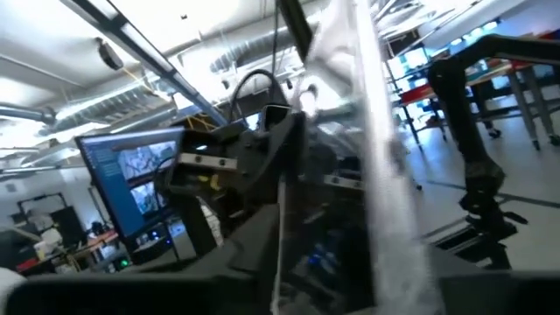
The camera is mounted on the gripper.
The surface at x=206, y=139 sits 25 cm from the camera.
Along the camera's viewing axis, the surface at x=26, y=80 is 367 cm out.
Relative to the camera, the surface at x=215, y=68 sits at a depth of 454 cm.
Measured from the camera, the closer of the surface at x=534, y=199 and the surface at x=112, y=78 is the surface at x=534, y=199.
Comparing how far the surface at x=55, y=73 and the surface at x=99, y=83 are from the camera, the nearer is the surface at x=55, y=73.
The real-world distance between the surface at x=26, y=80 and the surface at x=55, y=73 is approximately 35 cm.
